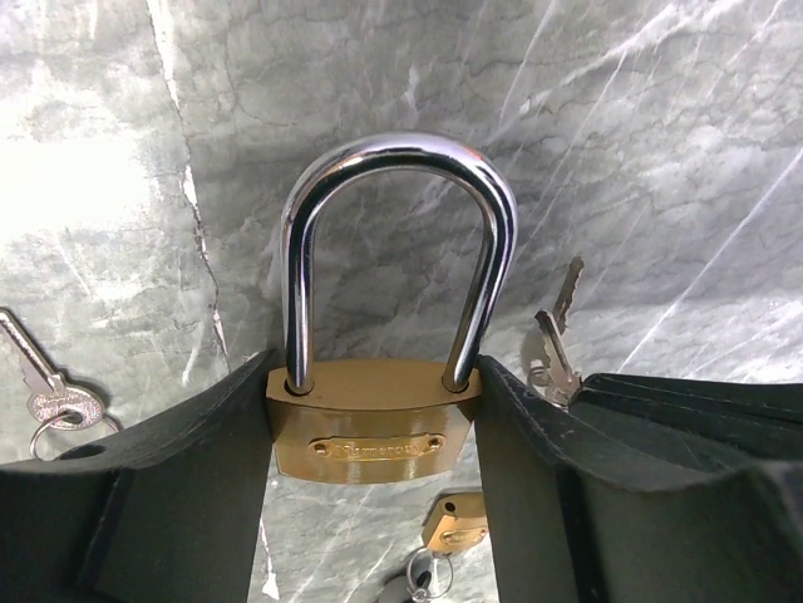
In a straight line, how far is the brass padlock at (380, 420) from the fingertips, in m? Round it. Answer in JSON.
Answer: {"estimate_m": 0.03}
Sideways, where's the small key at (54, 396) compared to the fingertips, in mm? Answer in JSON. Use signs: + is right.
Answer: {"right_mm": -92}
